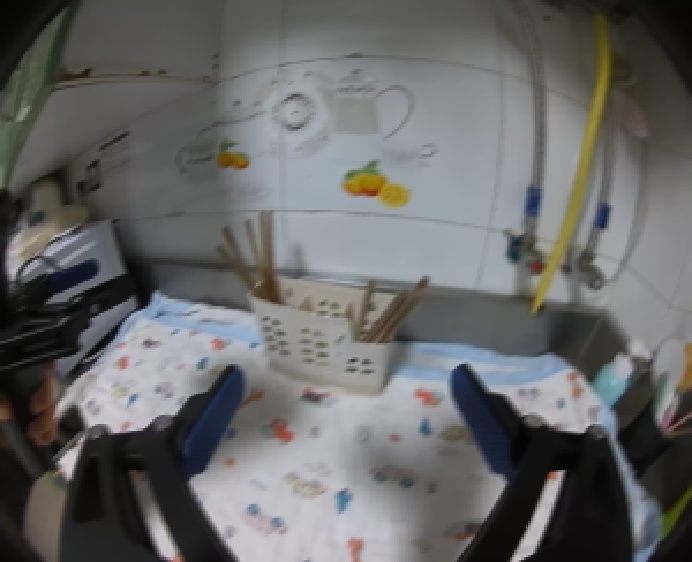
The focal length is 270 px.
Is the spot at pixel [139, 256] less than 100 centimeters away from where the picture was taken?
Yes
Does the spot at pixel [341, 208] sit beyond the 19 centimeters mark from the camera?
Yes
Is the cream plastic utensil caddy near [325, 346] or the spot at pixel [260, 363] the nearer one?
cream plastic utensil caddy near [325, 346]
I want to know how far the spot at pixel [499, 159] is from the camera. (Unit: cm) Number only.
30.2
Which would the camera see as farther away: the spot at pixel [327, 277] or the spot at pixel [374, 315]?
spot at pixel [327, 277]
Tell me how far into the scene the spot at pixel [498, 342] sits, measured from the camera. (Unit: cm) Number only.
42.6
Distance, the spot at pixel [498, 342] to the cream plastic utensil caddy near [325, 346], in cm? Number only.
32.2
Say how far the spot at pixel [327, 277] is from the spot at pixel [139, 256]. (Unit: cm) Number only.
53.2
